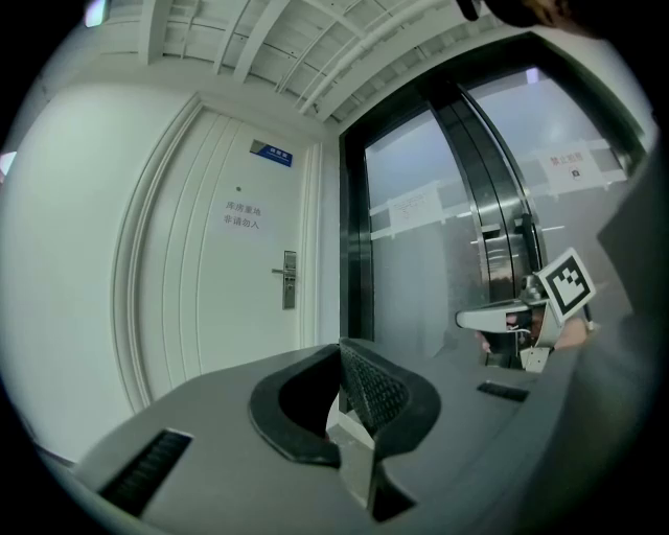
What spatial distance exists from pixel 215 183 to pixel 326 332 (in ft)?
3.538

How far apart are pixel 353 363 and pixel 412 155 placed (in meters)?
1.239

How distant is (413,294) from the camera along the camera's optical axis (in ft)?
2.742

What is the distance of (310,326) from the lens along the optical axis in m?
0.875

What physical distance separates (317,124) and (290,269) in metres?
1.354

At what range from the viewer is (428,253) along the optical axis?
2.599ft

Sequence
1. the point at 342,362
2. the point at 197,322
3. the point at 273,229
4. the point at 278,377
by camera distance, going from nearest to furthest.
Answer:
the point at 278,377
the point at 342,362
the point at 197,322
the point at 273,229

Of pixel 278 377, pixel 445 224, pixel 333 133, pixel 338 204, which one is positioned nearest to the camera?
pixel 278 377

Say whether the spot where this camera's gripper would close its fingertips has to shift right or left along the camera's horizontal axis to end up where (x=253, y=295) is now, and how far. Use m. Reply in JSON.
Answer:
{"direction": "left", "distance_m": 0.434}

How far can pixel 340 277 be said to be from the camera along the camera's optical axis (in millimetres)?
1098

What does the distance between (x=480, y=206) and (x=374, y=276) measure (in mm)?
740

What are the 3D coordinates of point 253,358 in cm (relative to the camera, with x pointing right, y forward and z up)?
(-42.7, 67.5, -47.1)

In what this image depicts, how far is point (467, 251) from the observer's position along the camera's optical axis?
2.077ft

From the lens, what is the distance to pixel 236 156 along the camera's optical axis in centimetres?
72.1

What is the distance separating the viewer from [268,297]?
2.570ft

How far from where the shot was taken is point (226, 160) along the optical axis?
680mm

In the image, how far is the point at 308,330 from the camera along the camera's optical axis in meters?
0.865

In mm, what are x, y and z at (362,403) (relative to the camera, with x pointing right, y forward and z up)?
(15, 77, -84)

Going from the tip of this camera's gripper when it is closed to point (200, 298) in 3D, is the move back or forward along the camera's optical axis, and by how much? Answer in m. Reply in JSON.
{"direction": "forward", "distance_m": 0.455}

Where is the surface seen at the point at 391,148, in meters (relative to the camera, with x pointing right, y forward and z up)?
(0.413, 1.011, 0.905)

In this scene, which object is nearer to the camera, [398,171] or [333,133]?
[398,171]

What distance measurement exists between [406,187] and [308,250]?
74.5cm

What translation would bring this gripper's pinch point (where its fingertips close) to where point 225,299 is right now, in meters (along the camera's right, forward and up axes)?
(-0.536, 0.531, -0.103)

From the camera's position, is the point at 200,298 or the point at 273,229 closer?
the point at 200,298

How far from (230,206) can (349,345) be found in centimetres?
90.1

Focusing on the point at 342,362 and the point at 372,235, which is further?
the point at 372,235

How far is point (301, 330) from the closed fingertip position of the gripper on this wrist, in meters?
0.836
